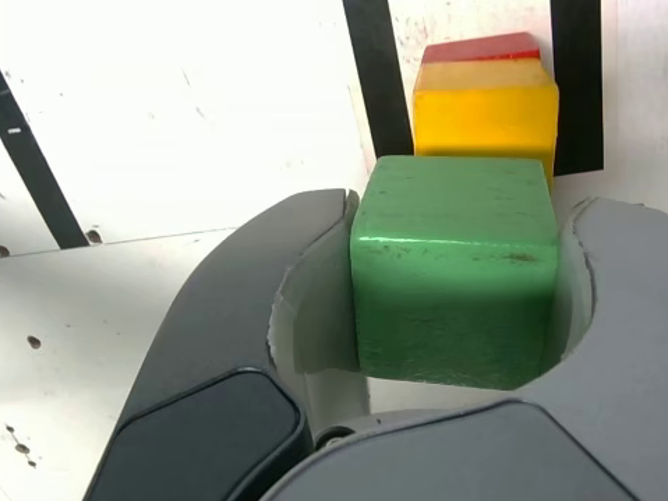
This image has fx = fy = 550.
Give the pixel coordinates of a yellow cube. 484,122
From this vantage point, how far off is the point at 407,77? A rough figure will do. 229 mm
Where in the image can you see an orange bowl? Orange bowl not visible
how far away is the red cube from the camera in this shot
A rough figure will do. 193 mm
